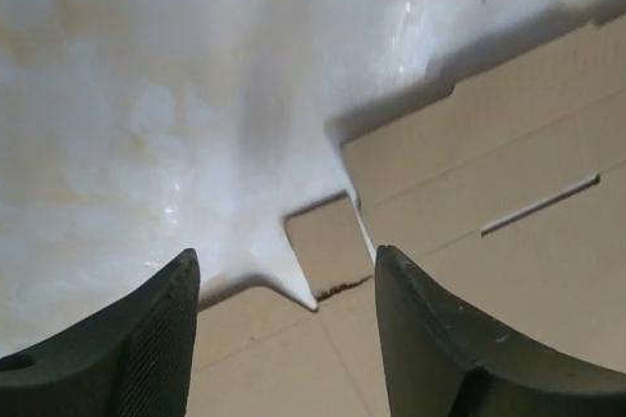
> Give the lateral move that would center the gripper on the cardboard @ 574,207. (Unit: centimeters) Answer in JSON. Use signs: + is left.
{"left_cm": -11.2}
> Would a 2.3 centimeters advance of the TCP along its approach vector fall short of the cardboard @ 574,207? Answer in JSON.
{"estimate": true}
